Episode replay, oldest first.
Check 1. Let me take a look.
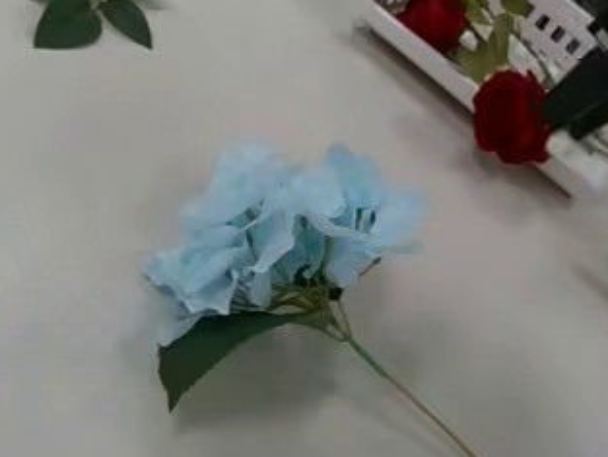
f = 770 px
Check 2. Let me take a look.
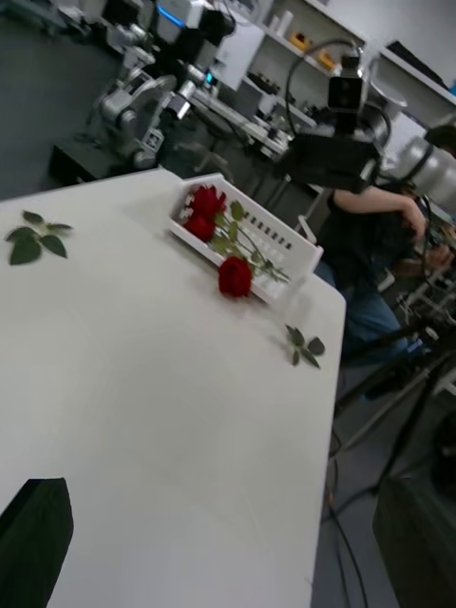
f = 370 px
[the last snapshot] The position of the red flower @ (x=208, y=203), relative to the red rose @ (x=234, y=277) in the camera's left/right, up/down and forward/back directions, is 6.1 centimeters left, 18.5 centimeters up and 10.3 centimeters forward.
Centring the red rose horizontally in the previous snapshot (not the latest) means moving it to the left.
